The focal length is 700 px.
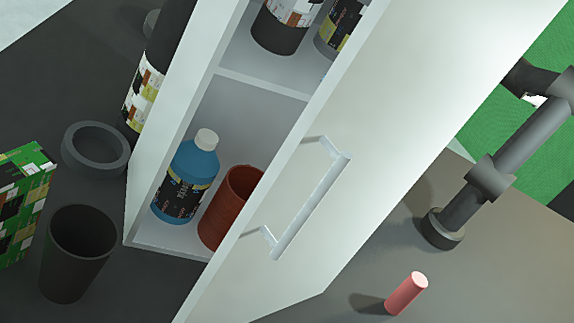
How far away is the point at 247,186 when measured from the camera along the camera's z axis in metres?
1.006

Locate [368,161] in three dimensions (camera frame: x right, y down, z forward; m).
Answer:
(0.085, 0.000, 0.747)

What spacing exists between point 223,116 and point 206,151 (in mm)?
96

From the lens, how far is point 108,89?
1.150 m

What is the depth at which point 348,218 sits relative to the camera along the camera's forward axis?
2.796 ft

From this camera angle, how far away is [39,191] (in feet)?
2.519

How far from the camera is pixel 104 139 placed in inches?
41.67

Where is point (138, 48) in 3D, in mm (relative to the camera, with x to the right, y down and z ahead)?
(-268, -204, 1267)

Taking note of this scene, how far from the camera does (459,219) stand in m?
1.221

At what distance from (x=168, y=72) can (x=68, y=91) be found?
0.253 meters

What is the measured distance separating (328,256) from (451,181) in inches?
22.70

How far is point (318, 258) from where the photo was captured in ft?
2.962

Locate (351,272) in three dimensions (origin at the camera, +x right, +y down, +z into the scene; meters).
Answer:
(0.101, 0.174, 1.106)

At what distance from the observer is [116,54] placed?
48.25 inches

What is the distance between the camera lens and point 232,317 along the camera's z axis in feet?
2.903
